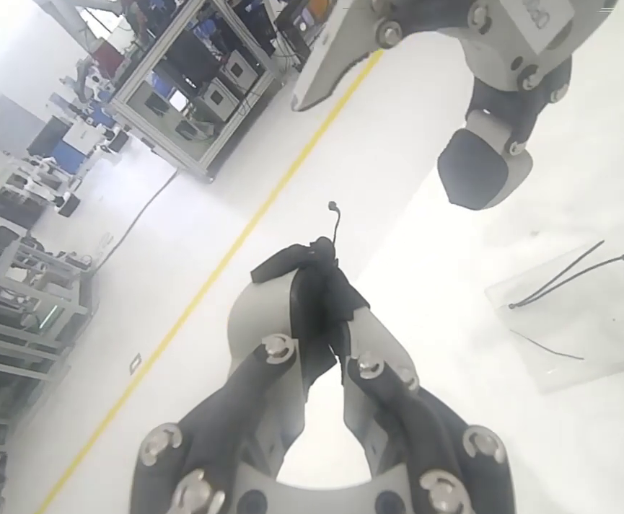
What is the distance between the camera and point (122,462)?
1.77 m
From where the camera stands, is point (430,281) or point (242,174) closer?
point (430,281)
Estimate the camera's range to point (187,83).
3.02 m
